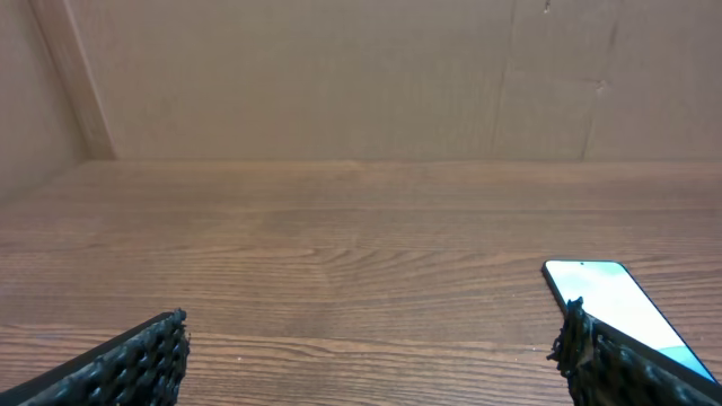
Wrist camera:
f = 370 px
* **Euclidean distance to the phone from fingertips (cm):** 33.3
